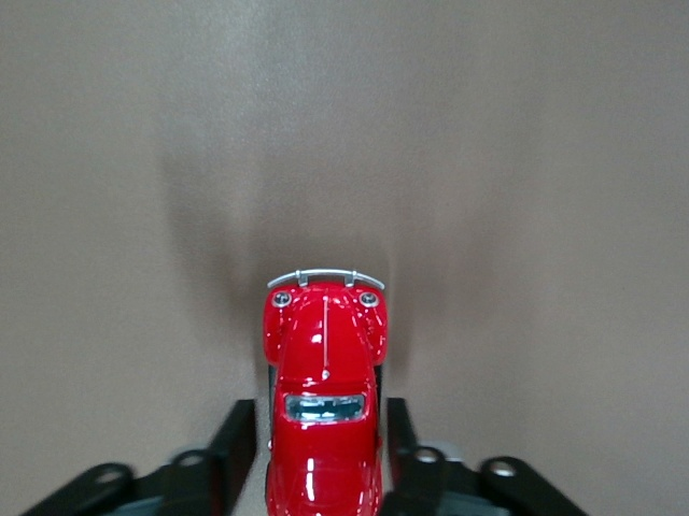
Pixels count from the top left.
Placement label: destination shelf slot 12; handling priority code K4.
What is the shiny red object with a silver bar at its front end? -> A toy car
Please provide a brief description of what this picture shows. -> A shiny red toy car is positioned between two black gripper jaws above a plain greyish surface.
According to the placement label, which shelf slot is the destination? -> The destination is shelf slot 12.
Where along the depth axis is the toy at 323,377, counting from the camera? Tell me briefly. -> It's 13.2 centimetres away.
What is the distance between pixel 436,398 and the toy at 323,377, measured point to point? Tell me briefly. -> About 6.3 centimetres apart.
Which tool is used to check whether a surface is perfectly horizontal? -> A spirit level
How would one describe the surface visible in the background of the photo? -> A plain, smooth, greyish surface
